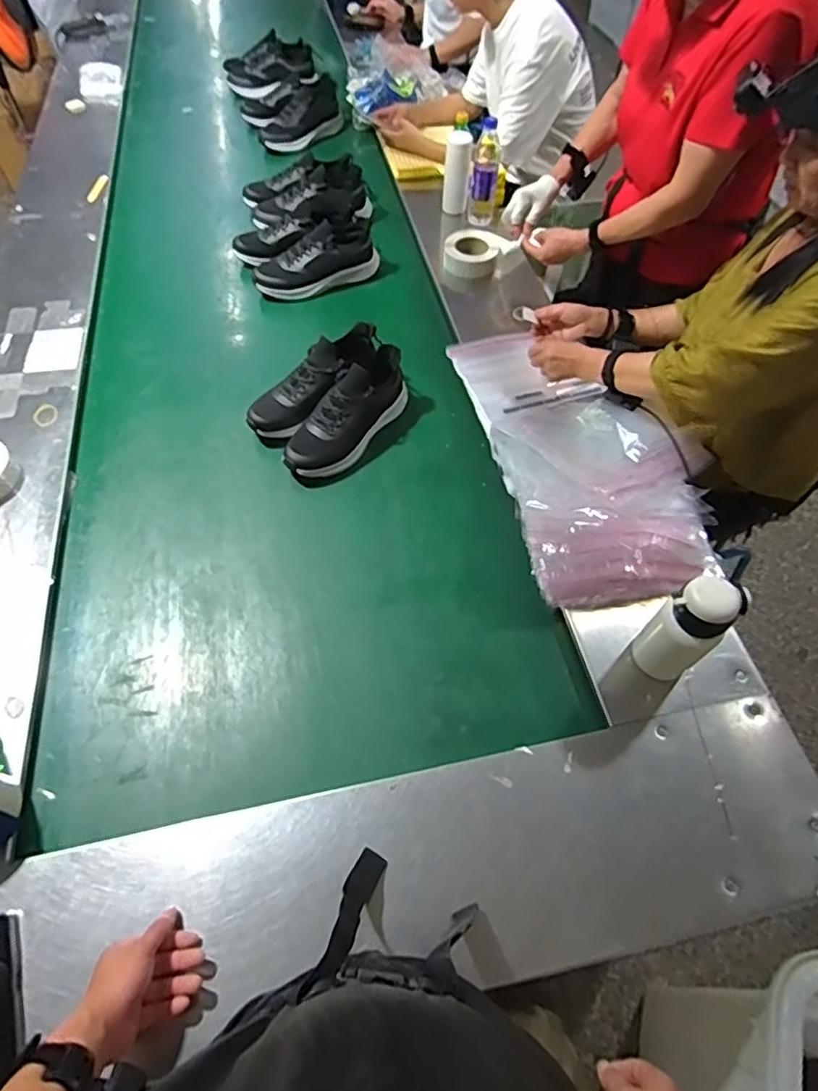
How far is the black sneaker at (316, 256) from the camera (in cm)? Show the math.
Opposite edges: (253, 278), (373, 242)
Real size across the view ≈ 29.0 cm
Size in pixels = √((373 − 253)² + (278 − 242)²) = 125 px
Focal length ≈ 580 px
Distance from the camera = focal length × real size ÷ size in pixels = 580 × 29.0 ÷ 125 = 134.6 cm
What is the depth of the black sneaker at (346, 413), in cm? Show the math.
Opposite edges: (399, 353), (292, 473)
Real size across the view ≈ 30.2 cm
Size in pixels = √((399 − 292)² + (473 − 353)²) = 161 px
Distance from the camera = focal length × real size ÷ size in pixels = 580 × 30.2 ÷ 161 = 108.8 cm
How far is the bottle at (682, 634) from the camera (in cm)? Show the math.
Opposite edges: (728, 581), (646, 676)
Real size across the view ≈ 16.7 cm
Size in pixels = √((728 − 646)² + (676 − 581)²) = 125 px
Distance from the camera = focal length × real size ÷ size in pixels = 580 × 16.7 ÷ 125 = 77.5 cm
